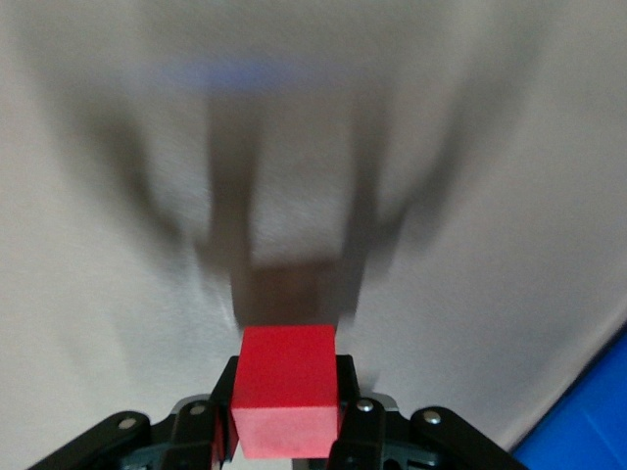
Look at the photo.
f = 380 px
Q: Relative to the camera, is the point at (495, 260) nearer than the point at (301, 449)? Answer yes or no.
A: No.
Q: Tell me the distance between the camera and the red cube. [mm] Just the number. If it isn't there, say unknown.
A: 124
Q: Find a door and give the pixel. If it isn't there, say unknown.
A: unknown
